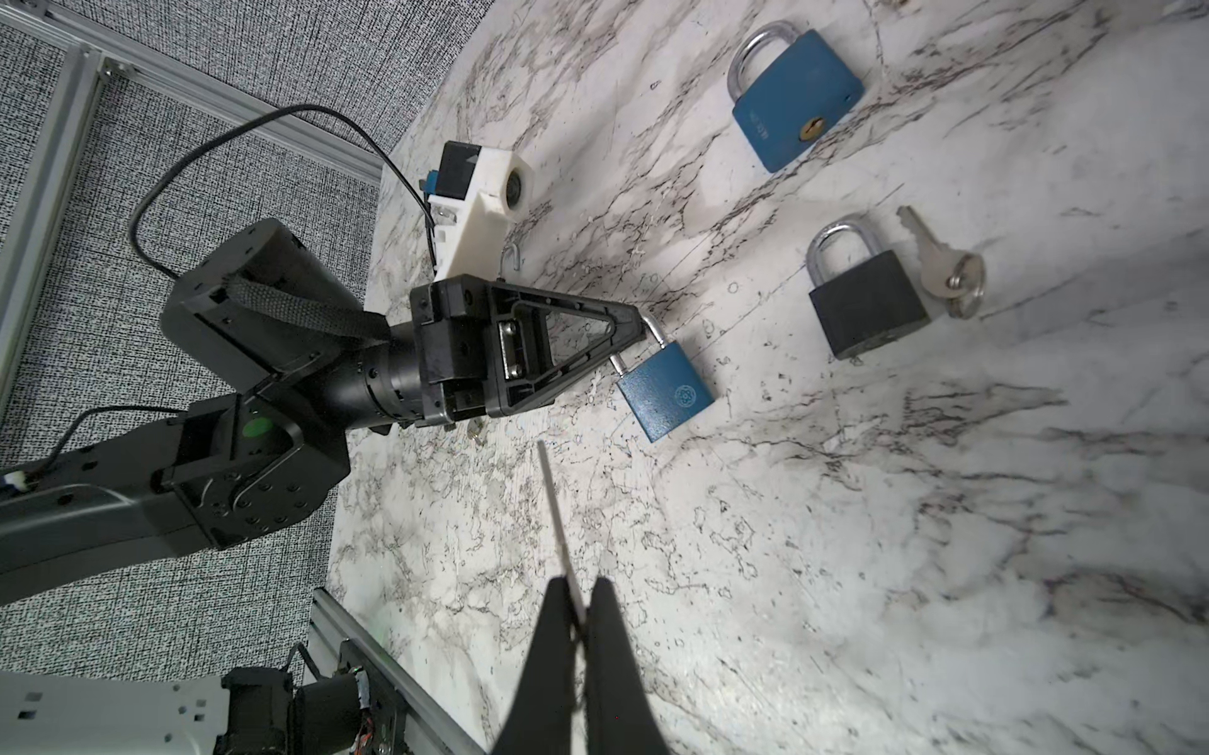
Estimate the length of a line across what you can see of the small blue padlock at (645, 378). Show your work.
Actual size ≈ 3.6 cm
Edge pixels: (623, 393), (685, 353)
Size in pixels = sqrt((685 - 623)^2 + (393 - 353)^2) = 74 px
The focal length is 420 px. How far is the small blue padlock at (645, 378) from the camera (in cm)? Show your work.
Distance = focal length * actual size / size in pixels = 420 * 3.6 / 74 = 20.4 cm
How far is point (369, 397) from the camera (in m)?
0.241
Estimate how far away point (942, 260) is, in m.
0.149
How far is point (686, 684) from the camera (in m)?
0.197
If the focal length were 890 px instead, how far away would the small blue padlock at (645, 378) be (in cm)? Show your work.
Distance = focal length * actual size / size in pixels = 890 * 3.6 / 74 = 43.3 cm
